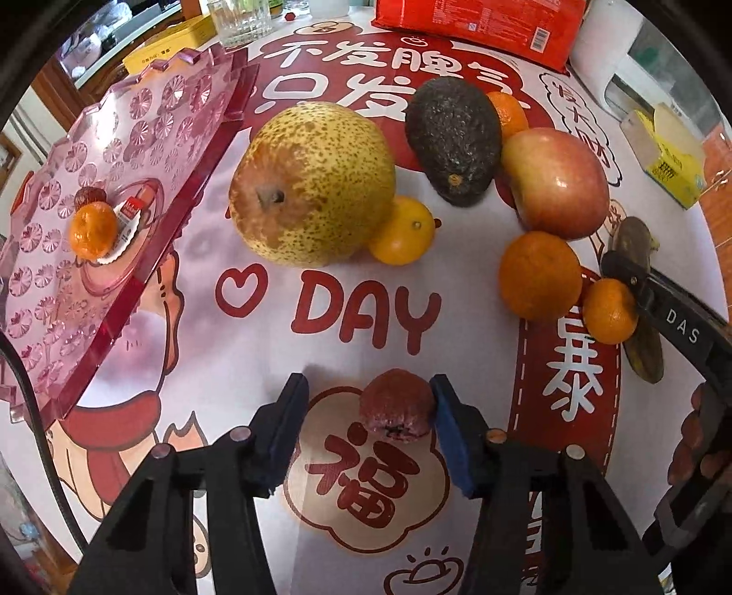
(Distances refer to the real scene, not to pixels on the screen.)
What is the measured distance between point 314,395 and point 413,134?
14.5cm

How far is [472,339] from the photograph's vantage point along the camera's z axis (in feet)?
0.439

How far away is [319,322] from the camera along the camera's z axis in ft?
0.441

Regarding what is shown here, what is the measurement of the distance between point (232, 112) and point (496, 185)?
6.25 inches

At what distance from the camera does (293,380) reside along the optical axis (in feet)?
0.355

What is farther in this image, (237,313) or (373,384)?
(237,313)

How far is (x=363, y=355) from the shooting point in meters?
0.131

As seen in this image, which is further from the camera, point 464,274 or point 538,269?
point 464,274

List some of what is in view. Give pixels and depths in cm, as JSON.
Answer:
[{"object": "tablecloth", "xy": [183, 284], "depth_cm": 13.7}, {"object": "apple", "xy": [556, 183], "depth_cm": 10.1}]

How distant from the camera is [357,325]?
0.134m

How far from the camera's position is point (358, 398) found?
12.6 cm

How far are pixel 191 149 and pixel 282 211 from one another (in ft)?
0.392

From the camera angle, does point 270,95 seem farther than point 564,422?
Yes

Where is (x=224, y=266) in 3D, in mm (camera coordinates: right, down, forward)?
(-77, -24, 140)

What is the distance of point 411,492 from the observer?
0.115 m

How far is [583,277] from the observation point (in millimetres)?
145

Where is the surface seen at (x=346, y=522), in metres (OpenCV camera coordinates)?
(-0.009, 0.105, 0.111)

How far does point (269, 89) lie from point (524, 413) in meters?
0.307
